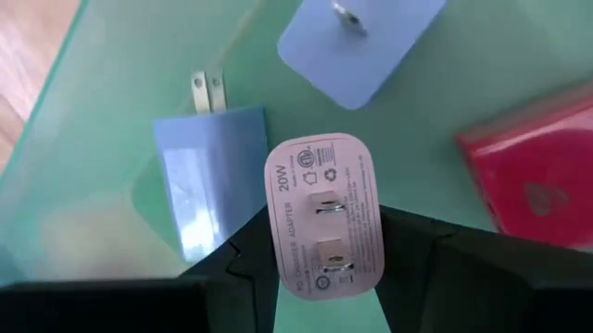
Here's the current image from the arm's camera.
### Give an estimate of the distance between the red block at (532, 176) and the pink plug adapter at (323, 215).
67 millimeters

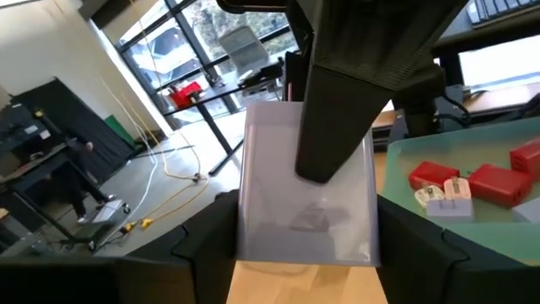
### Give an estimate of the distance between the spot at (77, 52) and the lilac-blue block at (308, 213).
5798 millimeters

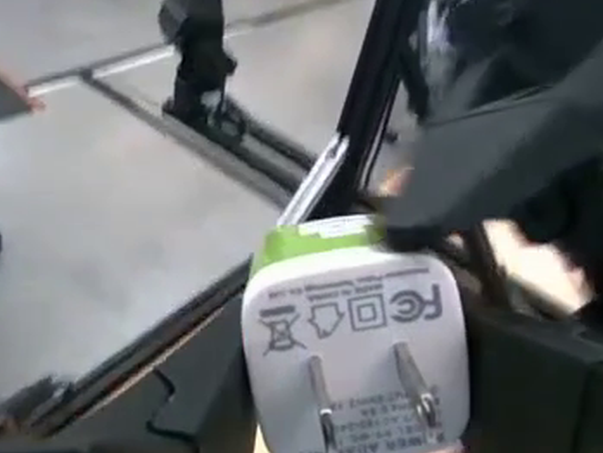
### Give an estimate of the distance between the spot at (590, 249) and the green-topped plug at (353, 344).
100 millimeters

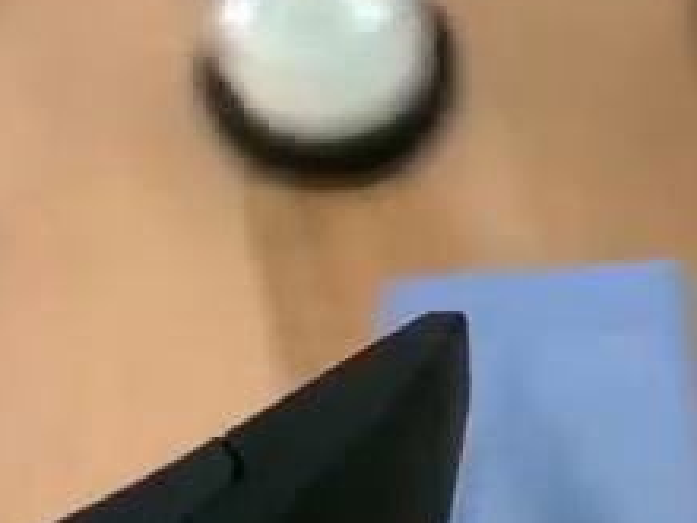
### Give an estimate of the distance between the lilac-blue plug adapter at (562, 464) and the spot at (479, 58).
88 millimeters

